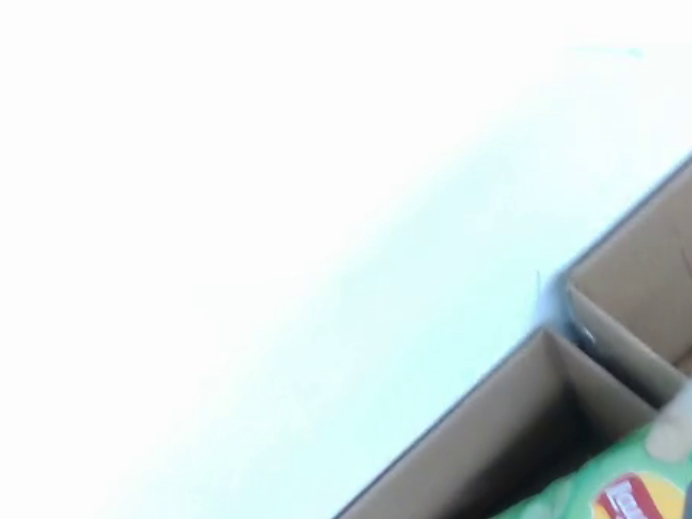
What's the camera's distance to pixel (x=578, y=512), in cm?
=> Estimated at 49.9 centimeters.
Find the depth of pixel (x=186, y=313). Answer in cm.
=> 47.9 centimeters from the camera.
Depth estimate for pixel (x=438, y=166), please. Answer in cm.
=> Somewhere near 51.4 centimeters.
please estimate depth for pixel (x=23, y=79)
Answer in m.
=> Pixel (x=23, y=79) sits about 0.383 meters away.
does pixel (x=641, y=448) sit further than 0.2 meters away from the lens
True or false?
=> true
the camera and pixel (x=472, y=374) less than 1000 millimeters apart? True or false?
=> true
